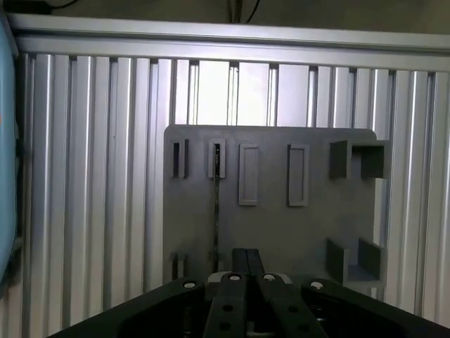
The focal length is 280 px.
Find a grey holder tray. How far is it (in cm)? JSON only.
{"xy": [297, 193], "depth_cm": 26.2}
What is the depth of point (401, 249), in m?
0.28
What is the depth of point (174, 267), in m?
0.25
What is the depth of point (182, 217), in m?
0.27
